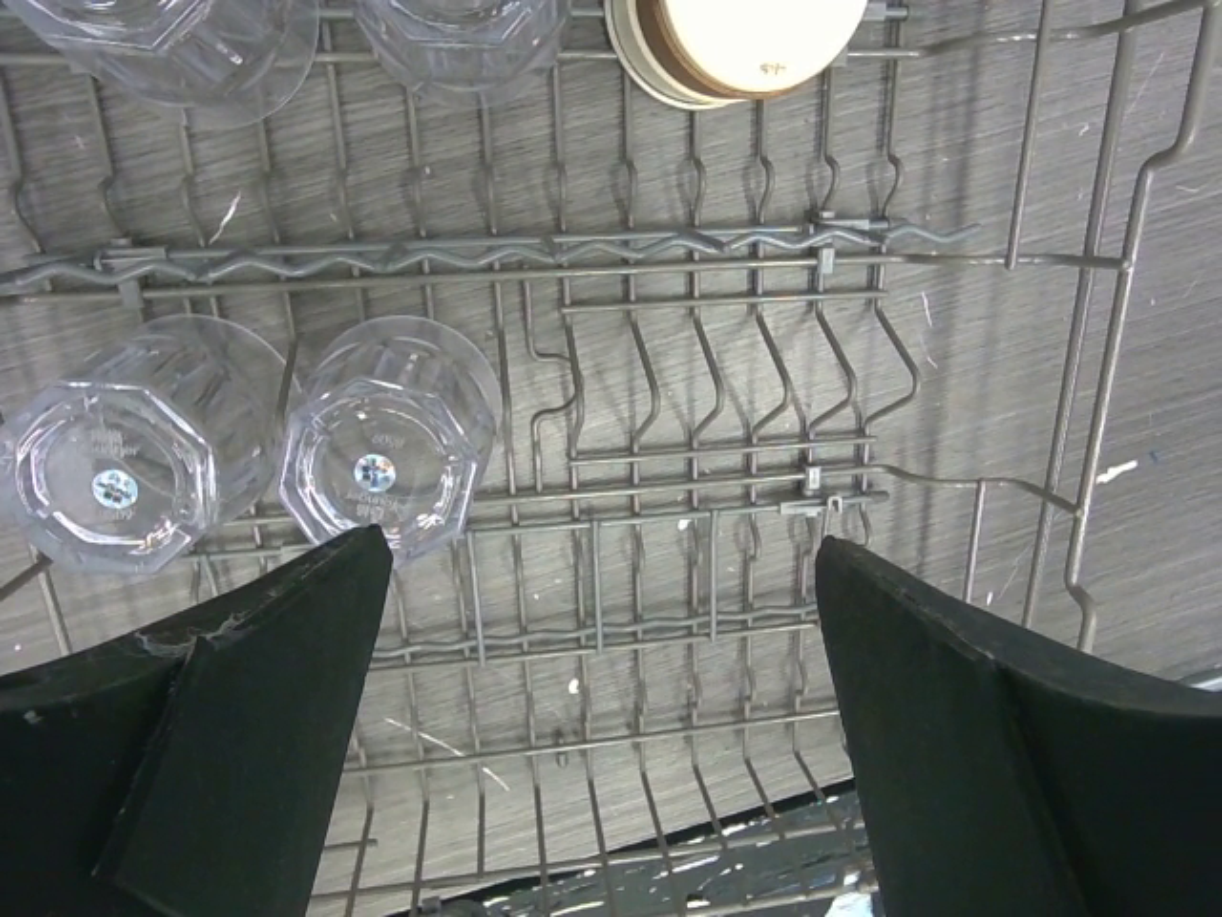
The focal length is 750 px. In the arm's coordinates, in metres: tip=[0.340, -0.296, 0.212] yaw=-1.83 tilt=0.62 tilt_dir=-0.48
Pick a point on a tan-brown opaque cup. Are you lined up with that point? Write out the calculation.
Tan-brown opaque cup: pixel (694, 52)
Spot straight below the gripper: (537, 377)
Gap right in the picture: about 0.042 m
Gap up in the picture: about 0.114 m
Picture right, in the arm's axes = (cos(yaw), sin(yaw)) = (cos(-1.83), sin(-1.83)) = (-0.256, -0.967)
Picture up, in the arm's axes = (-sin(yaw), cos(yaw)) = (0.967, -0.256)
Move = gap right * picture right + gap up * picture up = 0.042 * (-0.256, -0.967) + 0.114 * (0.967, -0.256) = (0.099, -0.070) m
Target = tip + move = (0.340, -0.296) + (0.099, -0.070) = (0.439, -0.366) m
Length of the move = sqrt(0.099^2 + (-0.070)^2) = 0.121 m
Lined up (within 0.02 m)? 0.121 >= 0.02, so no
